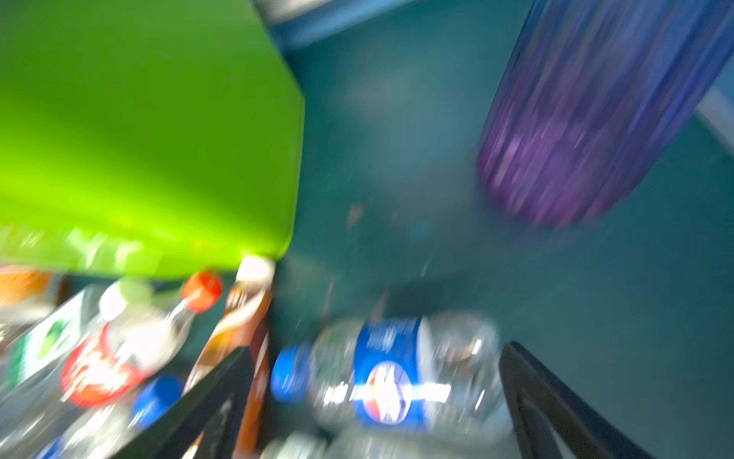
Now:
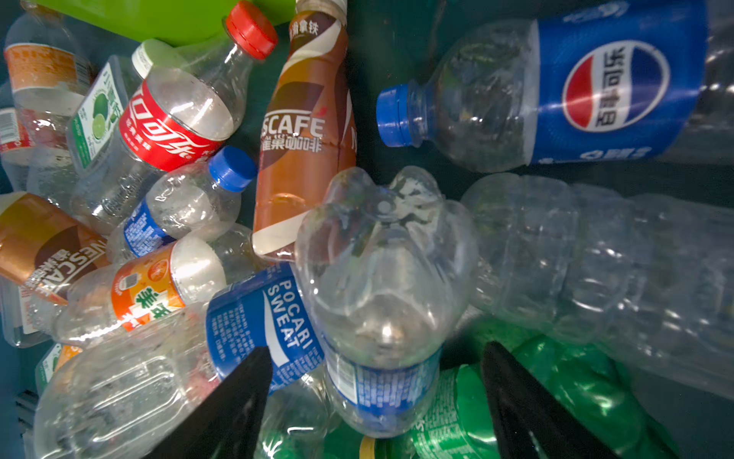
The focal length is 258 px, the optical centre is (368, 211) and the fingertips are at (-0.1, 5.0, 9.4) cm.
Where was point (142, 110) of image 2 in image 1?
[93, 353]
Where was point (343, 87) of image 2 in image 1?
[262, 333]
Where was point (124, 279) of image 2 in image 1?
out of view
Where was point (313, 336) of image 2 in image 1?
out of view
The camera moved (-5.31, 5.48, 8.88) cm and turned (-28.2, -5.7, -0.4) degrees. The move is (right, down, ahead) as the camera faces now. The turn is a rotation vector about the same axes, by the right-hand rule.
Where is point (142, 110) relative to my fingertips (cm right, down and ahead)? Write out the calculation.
Match in image 1: (93, 353)
Lens distortion: small, but non-square pixels can throw off triangulation
Estimated depth ≈ 17.8 cm
Right of the camera ≈ -15.7 cm
Down from the camera ≈ -6.5 cm
From the fingertips = (right, down, depth) - fingertips = (-15.7, -6.5, 17.8) - (-0.1, 5.0, 9.4) = (-15.6, -11.5, 8.4) cm
Between the fingers? no
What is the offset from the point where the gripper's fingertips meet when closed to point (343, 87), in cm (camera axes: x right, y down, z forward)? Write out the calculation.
Match in image 1: (262, 333)
Lens distortion: small, but non-square pixels can throw off triangulation
Estimated depth ≈ 15.4 cm
Right of the camera ≈ -1.5 cm
Down from the camera ≈ -6.9 cm
From the fingertips = (right, down, depth) - fingertips = (-1.5, -6.9, 15.4) - (-0.1, 5.0, 9.4) = (-1.4, -11.9, 6.0) cm
Between the fingers? no
